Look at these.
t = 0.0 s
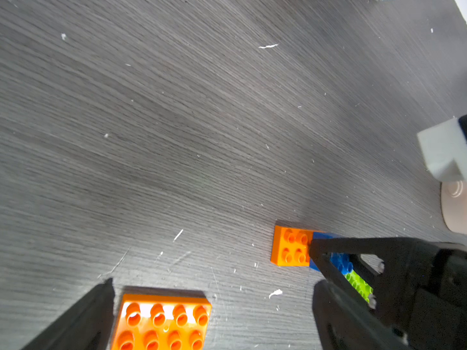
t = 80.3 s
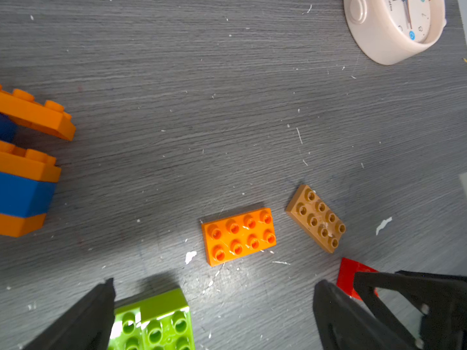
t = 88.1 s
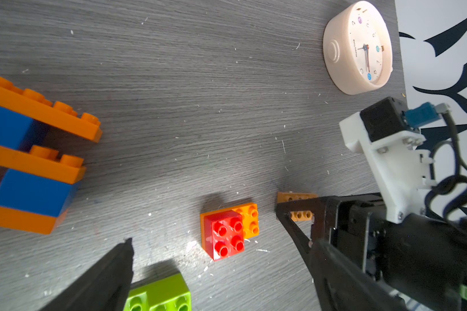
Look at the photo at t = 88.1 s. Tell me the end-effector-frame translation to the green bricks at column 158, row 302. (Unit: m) 0.044 m to the left, 0.074 m down, 0.017 m forward
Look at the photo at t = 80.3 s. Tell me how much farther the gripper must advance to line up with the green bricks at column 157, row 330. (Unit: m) 0.017 m
